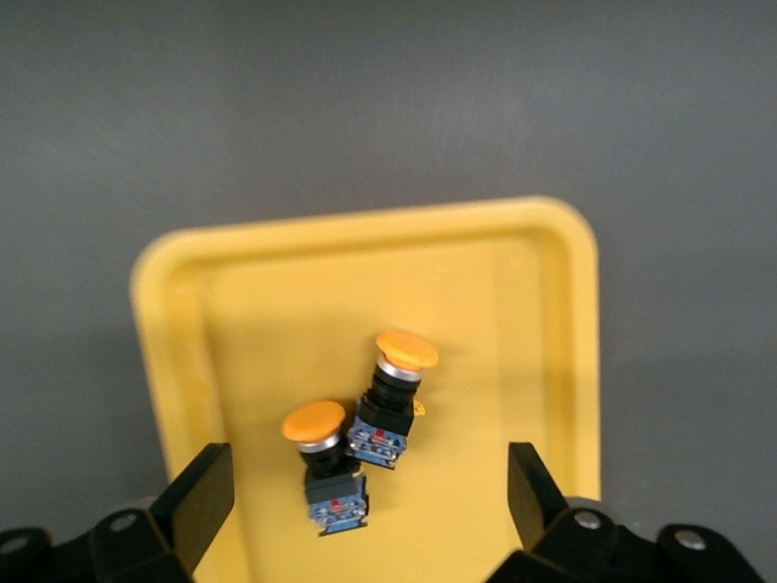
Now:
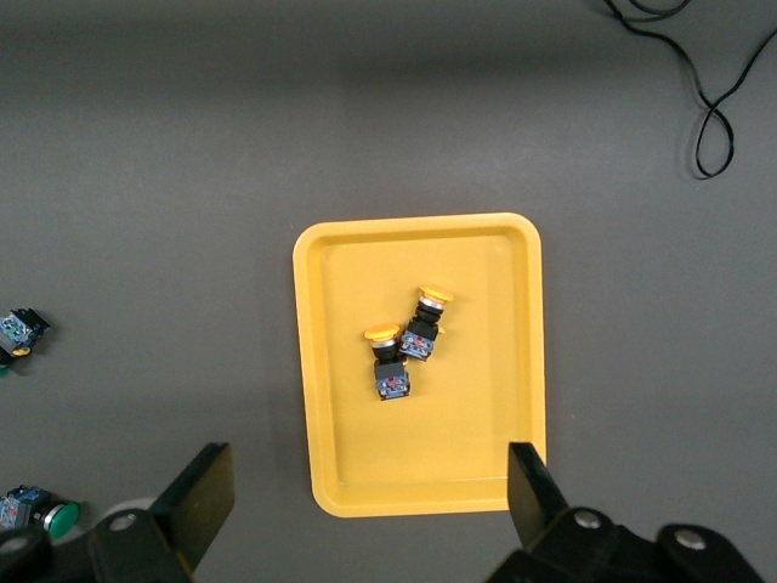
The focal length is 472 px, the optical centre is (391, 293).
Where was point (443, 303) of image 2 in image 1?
[419, 369]
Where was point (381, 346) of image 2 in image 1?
[315, 450]
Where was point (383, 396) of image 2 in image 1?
[322, 529]
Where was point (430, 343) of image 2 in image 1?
[399, 439]
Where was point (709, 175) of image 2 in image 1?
out of view
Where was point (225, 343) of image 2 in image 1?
[46, 441]
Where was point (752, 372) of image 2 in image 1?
out of view
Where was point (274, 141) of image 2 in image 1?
[88, 75]
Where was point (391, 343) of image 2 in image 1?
[331, 442]
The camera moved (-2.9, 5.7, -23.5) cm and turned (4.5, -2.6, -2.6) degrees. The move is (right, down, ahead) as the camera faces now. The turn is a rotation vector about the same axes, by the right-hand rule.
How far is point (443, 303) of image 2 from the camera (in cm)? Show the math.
Same point in image 1: (419, 369)
Lens distortion: small
Without the rotation = (419, 369) rotated by (-4.5, 2.6, 2.6) degrees = (437, 410)
Shift in y = 410 - 303 = 107 px
Pixels from centre = 410 - 293 = 117 px
Depth = (focal length · move down - pixels from centre · move ahead) / shift = (472 · 5.7 - 117 · (-23.5)) / 107 = (2690.4 - (-2749.5)) / 107 = 5439.9 / 107 = 50.8 cm
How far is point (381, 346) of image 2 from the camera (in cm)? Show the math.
Same point in image 1: (315, 450)
Lens distortion: small
Without the rotation = (315, 450) rotated by (-4.5, 2.6, 2.6) degrees = (327, 488)
Shift in y = 488 - 346 = 142 px
Pixels from centre = 488 - 293 = 195 px
Depth = (focal length · move down - pixels from centre · move ahead) / shift = (472 · 5.7 - 195 · (-23.5)) / 142 = (2690.4 - (-4582.5)) / 142 = 7272.9 / 142 = 51.2 cm
